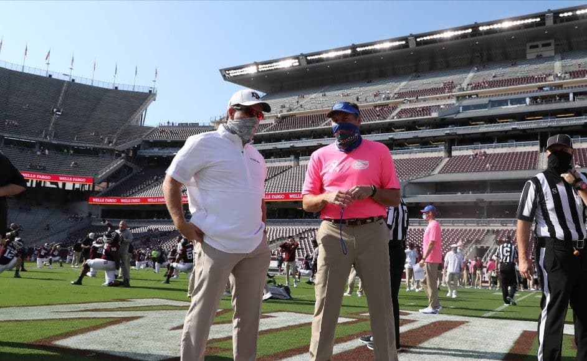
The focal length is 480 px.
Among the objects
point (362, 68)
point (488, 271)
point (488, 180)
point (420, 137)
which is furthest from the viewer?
point (362, 68)

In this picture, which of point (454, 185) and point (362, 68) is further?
point (362, 68)

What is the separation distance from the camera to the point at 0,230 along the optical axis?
410cm

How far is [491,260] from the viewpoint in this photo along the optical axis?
77.8ft

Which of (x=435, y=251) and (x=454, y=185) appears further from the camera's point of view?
(x=454, y=185)

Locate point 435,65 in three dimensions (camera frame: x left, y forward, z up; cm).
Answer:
(-1760, 5891, 1429)

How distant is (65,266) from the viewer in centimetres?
2831

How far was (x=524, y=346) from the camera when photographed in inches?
218

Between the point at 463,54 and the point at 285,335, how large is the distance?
56.6 metres

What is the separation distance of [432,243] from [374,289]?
597cm

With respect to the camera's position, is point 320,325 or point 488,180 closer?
point 320,325

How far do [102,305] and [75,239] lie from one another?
4008 centimetres

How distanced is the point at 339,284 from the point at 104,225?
161ft

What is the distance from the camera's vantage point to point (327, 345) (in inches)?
142

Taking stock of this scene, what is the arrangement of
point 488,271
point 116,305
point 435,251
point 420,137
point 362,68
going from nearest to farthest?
point 116,305
point 435,251
point 488,271
point 420,137
point 362,68

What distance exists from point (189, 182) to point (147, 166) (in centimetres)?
5700

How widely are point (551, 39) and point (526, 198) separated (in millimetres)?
56472

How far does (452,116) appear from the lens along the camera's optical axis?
44656mm

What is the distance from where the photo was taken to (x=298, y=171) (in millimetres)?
47844

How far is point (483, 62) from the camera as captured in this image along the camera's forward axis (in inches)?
2221

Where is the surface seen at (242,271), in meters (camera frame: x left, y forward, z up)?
(0.36, 3.38, -0.64)

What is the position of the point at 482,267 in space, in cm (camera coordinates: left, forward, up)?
(-1025, 2583, -474)

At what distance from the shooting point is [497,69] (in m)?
52.8
